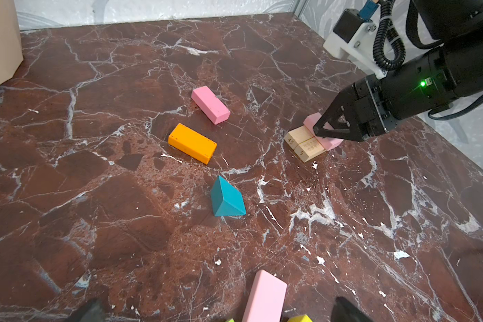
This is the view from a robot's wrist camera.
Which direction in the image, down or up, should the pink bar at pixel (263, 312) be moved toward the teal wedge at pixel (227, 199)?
up
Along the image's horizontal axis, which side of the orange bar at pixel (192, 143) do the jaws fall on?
right
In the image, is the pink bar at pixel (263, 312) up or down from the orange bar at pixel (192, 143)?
down
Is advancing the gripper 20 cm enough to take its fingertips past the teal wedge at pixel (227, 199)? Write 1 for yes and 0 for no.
1
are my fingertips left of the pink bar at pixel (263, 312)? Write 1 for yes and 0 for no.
1
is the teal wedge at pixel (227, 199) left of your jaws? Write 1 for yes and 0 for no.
0
